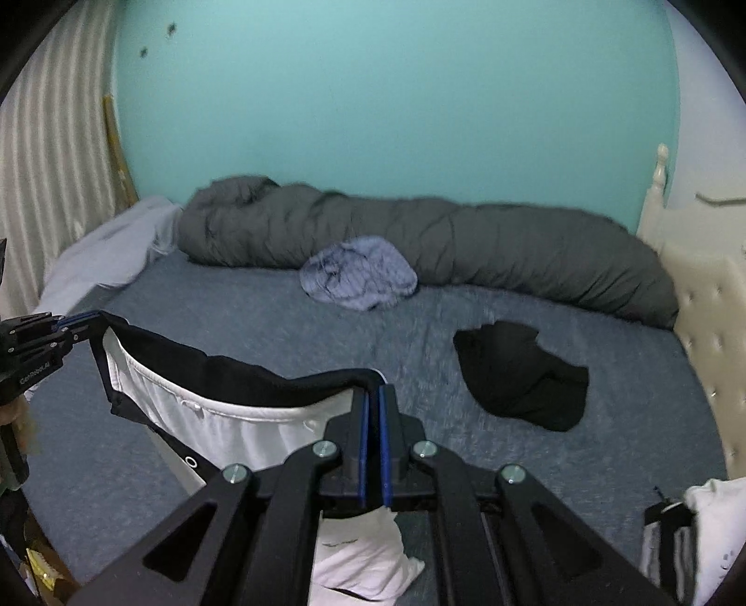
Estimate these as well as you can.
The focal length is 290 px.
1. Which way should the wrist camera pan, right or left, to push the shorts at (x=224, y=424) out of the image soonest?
Right
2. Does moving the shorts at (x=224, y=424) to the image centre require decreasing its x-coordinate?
No
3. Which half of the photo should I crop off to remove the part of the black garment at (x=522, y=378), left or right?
Right
